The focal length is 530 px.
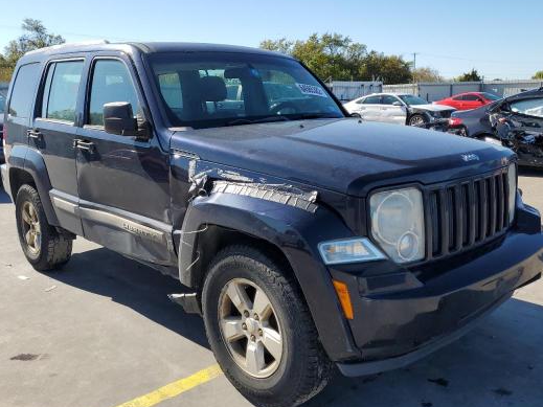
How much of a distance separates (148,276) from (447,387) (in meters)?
2.87

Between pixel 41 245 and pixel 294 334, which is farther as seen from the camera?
pixel 41 245

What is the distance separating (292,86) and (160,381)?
2.38 metres

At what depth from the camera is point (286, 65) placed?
14.5ft

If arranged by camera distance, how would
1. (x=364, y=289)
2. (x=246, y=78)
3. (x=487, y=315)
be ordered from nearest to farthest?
(x=364, y=289) < (x=487, y=315) < (x=246, y=78)

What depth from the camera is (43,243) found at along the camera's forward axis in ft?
16.0

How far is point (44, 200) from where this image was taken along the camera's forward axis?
4620 mm

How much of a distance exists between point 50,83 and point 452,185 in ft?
11.7

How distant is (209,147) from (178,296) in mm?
934

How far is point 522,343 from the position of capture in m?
3.57

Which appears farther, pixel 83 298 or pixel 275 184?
pixel 83 298

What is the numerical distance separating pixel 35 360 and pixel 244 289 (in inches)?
64.1

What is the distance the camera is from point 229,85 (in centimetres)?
379

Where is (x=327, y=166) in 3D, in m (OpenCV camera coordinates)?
(0.27, -0.18, 2.56)

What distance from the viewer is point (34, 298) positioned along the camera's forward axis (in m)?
4.52

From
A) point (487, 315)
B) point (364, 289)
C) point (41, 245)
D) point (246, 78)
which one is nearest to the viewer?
point (364, 289)

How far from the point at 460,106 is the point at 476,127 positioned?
1483 cm

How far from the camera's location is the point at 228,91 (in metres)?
3.75

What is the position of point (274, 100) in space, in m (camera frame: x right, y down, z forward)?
(0.02, -0.77, 3.96)

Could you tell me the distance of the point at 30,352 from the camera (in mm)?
3576

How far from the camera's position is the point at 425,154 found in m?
2.79

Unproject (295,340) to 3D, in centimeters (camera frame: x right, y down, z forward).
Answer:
(11, 64, 251)

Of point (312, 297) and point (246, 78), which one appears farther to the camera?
point (246, 78)
